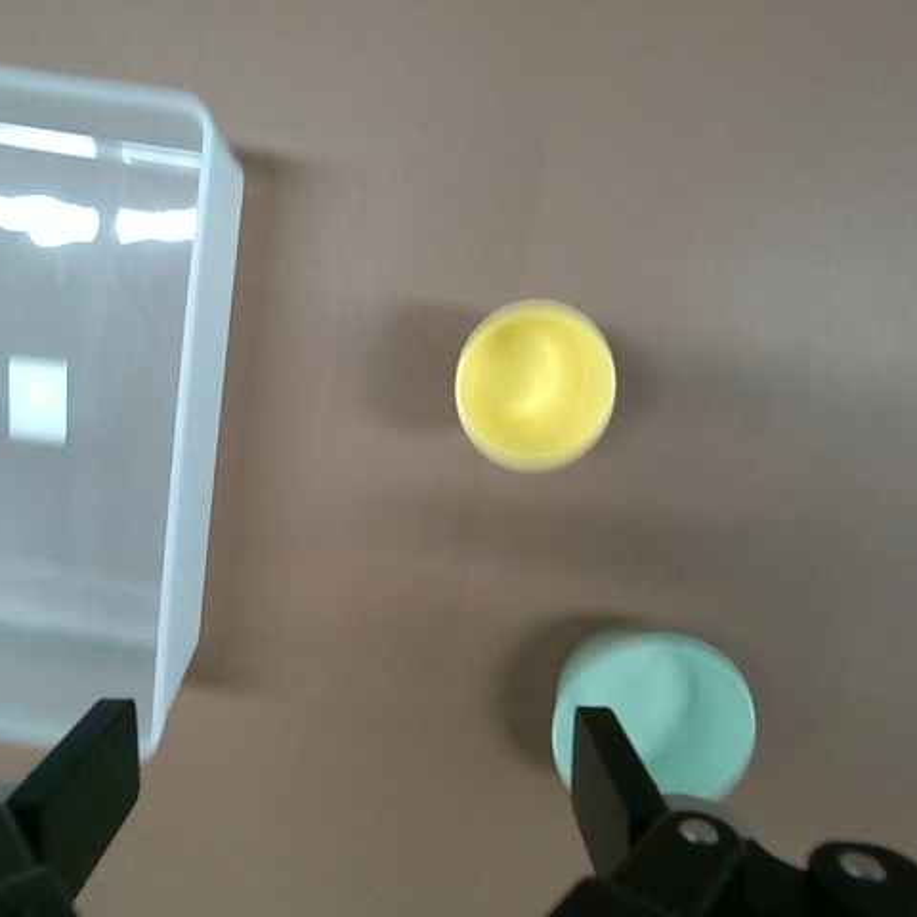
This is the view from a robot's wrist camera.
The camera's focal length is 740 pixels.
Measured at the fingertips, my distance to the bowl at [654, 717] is thirty-eight centimetres.
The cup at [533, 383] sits thirty centimetres from the gripper's fingertips.
